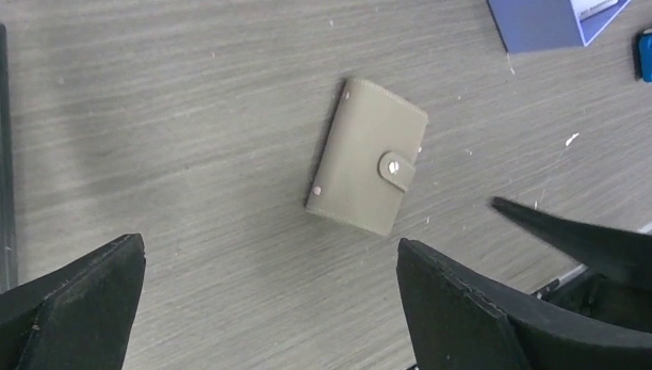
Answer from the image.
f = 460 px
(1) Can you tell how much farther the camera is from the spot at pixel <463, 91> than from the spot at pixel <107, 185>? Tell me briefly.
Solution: Just about 166 millimetres.
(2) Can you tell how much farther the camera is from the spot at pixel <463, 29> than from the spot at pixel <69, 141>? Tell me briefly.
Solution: Just about 171 millimetres.
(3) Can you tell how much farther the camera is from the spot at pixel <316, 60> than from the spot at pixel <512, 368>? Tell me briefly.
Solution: Just about 254 millimetres.
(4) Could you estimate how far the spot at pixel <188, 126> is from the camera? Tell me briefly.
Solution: The camera is 284 millimetres from the spot at pixel <188, 126>.
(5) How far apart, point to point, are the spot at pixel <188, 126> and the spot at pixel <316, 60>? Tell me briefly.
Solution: They're about 108 millimetres apart.
